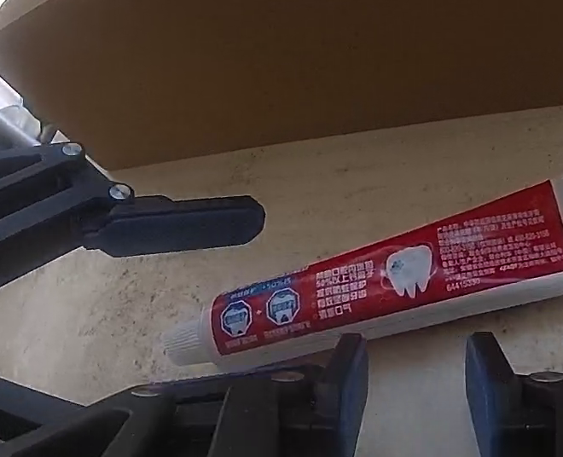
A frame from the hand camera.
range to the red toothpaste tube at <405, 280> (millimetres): 181
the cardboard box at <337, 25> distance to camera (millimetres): 212
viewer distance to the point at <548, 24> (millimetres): 181
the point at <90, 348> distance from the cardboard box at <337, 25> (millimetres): 191
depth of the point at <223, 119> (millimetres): 284
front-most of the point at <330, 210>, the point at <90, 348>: point at <330, 210>
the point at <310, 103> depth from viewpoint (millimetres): 256
